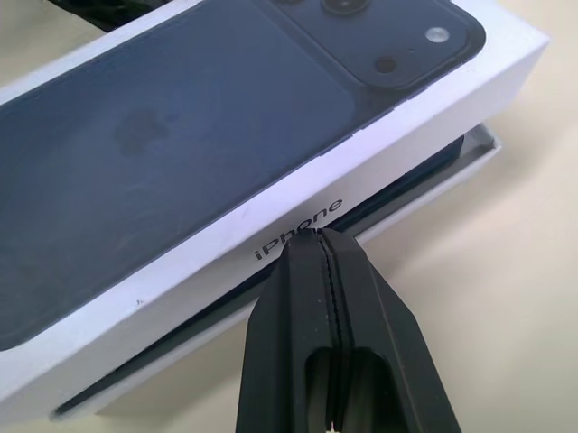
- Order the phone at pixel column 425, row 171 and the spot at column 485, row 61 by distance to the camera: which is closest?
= spot at column 485, row 61
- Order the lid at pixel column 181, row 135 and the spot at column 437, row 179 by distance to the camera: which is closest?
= lid at pixel column 181, row 135
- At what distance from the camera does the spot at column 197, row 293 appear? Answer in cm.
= 9.0
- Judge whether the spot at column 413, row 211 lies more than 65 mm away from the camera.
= Yes.
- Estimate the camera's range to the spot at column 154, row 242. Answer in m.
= 0.085
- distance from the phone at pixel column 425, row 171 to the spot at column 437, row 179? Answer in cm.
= 0.5
